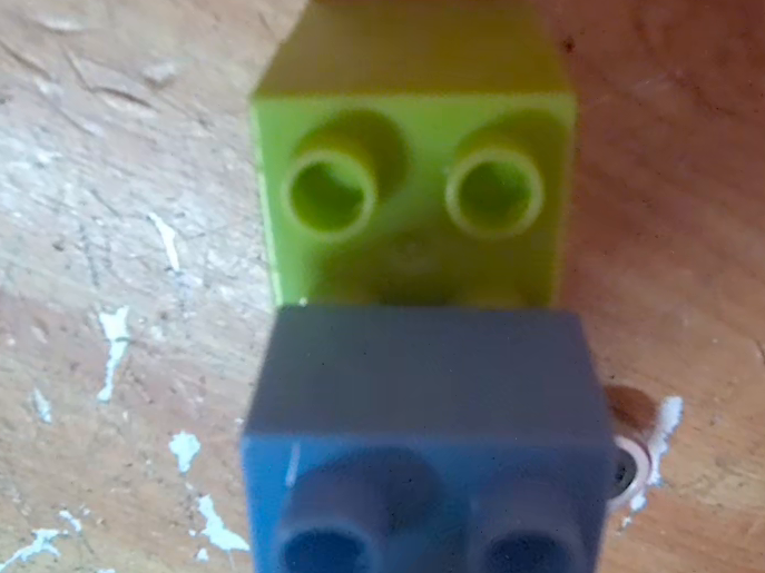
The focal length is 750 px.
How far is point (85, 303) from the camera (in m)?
0.13
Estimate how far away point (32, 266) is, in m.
0.13
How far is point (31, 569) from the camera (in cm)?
16.6
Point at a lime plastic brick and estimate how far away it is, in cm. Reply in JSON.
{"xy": [415, 102], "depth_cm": 7.2}
